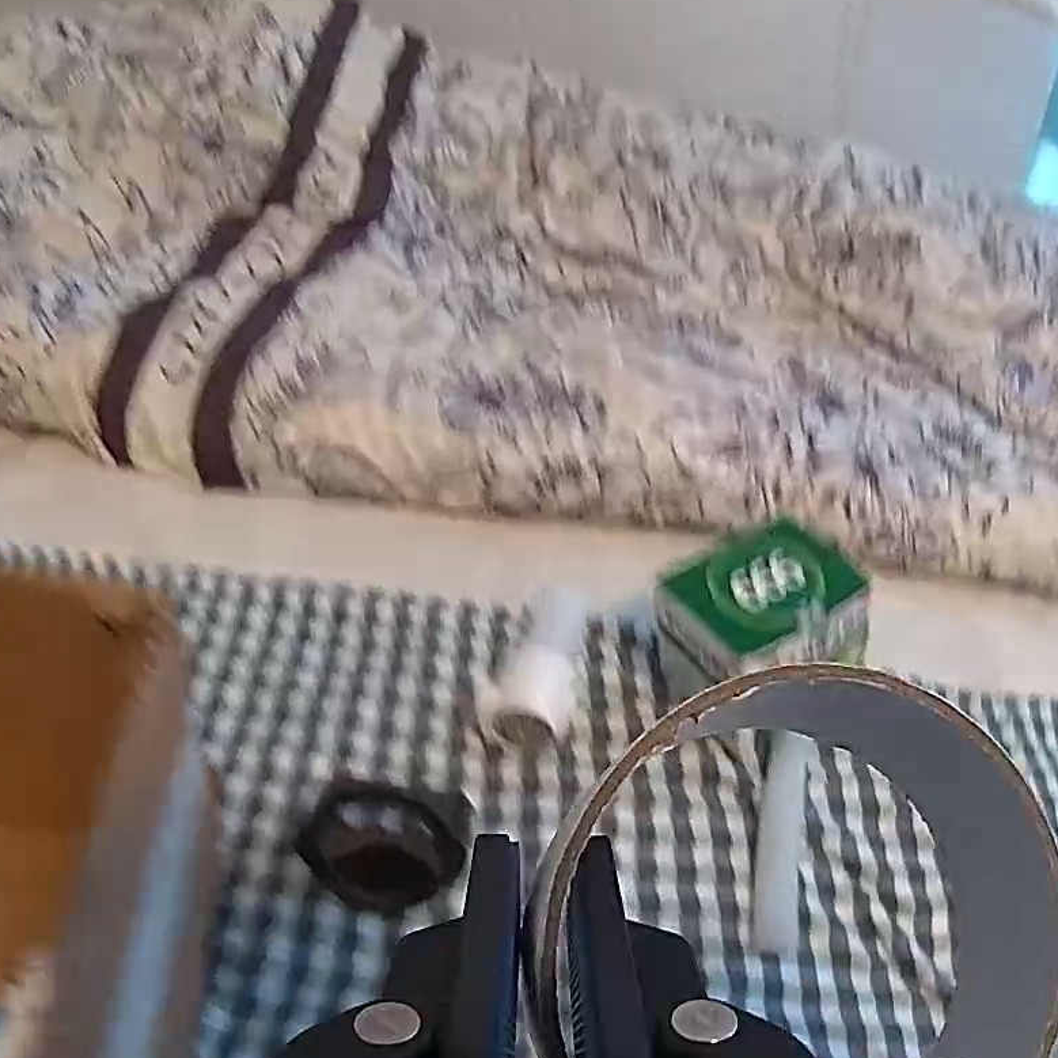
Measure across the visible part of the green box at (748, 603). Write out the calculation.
True size ≈ 11.1 cm
Edge pixels: (657, 621), (868, 580)
Size in the image = √((868 − 657)² + (621 − 580)²) = 215 px
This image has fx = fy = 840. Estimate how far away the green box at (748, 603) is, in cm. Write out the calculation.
Distance from the camera = focal length × true size ÷ size in the image = 840 × 11.1 ÷ 215 = 43.4 cm
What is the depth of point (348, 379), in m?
0.56
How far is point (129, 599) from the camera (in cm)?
25.2
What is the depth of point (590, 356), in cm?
60.6
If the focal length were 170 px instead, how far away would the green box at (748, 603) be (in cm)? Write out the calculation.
Distance from the camera = focal length × true size ÷ size in the image = 170 × 11.1 ÷ 215 = 8.8 cm
